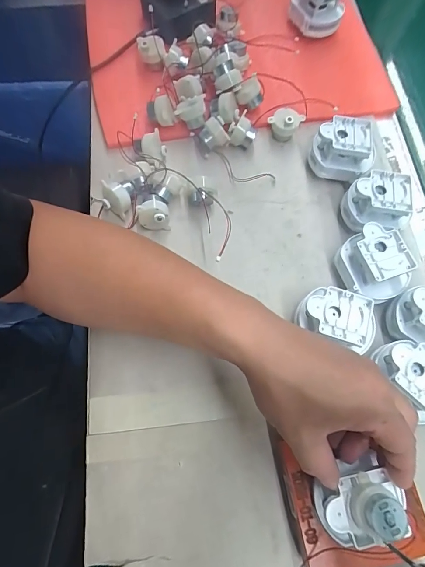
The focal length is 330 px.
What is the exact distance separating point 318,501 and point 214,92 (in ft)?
1.362

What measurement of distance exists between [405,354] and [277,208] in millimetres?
193

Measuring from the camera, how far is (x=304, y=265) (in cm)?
34.9

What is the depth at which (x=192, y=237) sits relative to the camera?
1.160 feet

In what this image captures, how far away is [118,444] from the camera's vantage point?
0.938 feet

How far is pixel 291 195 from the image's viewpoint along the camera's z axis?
0.373 metres

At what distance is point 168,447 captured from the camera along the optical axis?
0.947 feet

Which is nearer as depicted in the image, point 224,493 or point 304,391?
point 304,391

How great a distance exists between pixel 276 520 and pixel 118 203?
0.325 metres

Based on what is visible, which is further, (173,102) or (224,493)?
(173,102)

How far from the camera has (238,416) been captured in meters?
0.296

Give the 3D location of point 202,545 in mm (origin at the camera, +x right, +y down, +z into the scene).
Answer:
(-8, 215, 270)

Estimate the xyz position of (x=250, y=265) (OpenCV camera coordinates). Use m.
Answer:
(0.040, -0.019, 0.347)

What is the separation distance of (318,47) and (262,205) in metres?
0.268

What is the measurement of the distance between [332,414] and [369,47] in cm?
54.9

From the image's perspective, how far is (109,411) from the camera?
29.5cm

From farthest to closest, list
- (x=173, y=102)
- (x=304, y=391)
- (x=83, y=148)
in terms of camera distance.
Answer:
(x=83, y=148), (x=173, y=102), (x=304, y=391)

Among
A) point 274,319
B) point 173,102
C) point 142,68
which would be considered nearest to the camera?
point 274,319

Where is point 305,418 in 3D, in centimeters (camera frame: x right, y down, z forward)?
(5.9, 8.5, 20.8)

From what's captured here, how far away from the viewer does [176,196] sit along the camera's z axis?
36.0 centimetres

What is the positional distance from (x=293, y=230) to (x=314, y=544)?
27.9 centimetres

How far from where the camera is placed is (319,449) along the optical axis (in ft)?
0.728

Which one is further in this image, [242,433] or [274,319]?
[242,433]
